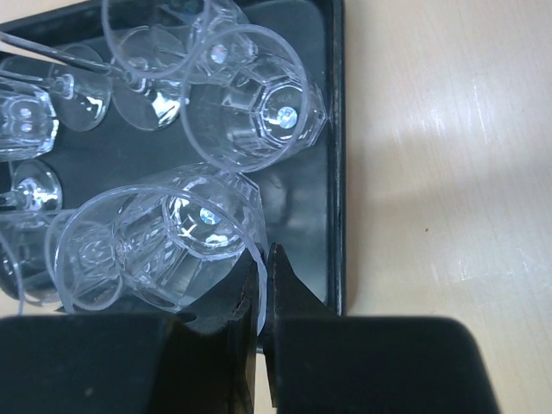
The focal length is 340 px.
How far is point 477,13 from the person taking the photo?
0.17m

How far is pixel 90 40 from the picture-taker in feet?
0.86

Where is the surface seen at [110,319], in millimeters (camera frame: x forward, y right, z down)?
(34, -17, 11)

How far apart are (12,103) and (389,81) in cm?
30.1

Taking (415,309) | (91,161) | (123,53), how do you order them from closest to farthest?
1. (415,309)
2. (123,53)
3. (91,161)

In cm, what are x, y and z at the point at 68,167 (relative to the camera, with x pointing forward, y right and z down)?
(29.7, -18.4, -3.7)

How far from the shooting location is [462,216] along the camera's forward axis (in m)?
0.19

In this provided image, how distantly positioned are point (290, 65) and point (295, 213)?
90 mm

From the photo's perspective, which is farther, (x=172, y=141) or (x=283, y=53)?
(x=172, y=141)

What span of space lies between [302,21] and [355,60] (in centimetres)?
4.1

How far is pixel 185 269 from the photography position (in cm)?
18.9

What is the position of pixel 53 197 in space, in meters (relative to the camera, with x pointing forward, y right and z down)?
(0.306, -0.204, -0.011)

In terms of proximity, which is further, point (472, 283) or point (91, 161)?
point (91, 161)

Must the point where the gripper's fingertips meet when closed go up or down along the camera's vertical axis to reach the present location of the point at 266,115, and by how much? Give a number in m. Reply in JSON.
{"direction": "up", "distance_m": 0.079}

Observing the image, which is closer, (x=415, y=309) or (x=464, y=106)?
(x=464, y=106)

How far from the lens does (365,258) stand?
0.21 meters

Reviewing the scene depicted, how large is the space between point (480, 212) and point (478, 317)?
0.06 metres

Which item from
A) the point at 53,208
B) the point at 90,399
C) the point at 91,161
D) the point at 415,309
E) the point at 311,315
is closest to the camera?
the point at 90,399

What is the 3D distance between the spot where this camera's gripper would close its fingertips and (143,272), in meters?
0.07

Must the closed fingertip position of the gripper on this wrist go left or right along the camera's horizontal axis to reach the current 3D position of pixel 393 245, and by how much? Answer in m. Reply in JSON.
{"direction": "right", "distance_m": 0.075}

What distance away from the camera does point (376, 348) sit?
0.105 ft

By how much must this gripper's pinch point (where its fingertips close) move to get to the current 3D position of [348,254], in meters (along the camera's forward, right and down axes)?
(0.067, 0.050, 0.009)

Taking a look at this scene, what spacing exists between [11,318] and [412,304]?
0.21 m

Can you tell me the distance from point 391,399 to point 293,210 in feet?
0.64

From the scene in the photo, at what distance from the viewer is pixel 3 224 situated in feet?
1.03

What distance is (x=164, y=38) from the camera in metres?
0.24

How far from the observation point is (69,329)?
0.110ft
